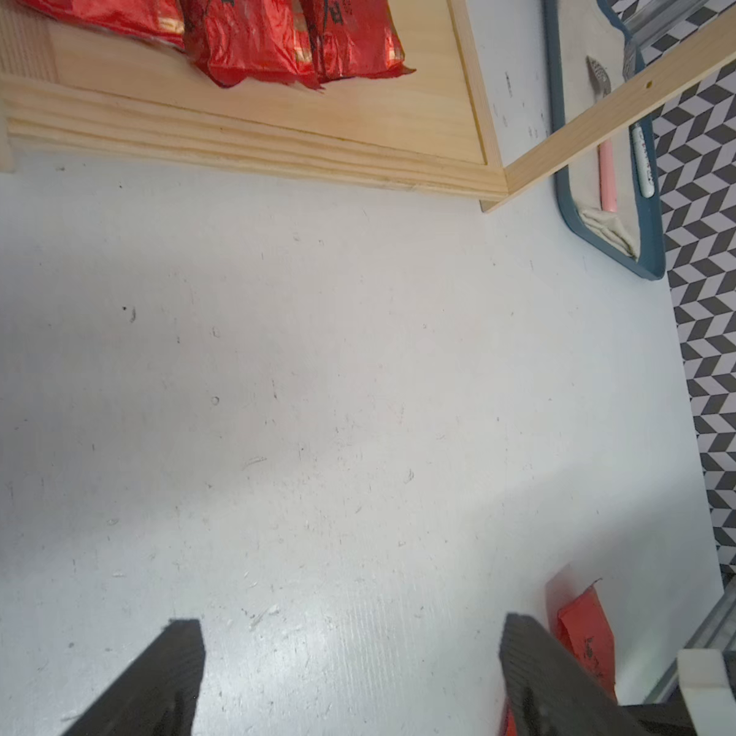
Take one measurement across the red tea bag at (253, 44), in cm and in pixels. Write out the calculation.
Physical size ≈ 5.7 cm
Edge pixels: (184, 44), (309, 44)
Size in the image = 309 - 184 = 125 px
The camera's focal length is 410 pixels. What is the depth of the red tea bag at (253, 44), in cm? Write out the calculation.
Depth = focal length * physical size / size in the image = 410 * 5.7 / 125 = 18.7 cm
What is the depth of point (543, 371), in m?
0.351
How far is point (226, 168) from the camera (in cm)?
19.0
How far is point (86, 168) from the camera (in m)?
0.172
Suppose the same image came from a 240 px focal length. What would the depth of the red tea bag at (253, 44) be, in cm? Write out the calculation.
Depth = focal length * physical size / size in the image = 240 * 5.7 / 125 = 10.9 cm
